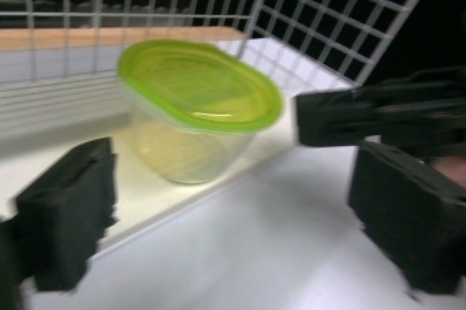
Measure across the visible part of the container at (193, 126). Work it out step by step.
Actual size: about 9.7 cm
Opposite edges: (135, 150), (229, 56)
Size in pixels = sqrt((229 - 135)^2 + (150 - 56)^2) = 133 px
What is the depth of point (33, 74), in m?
0.23
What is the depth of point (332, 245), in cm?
21.6
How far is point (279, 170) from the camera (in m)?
0.27
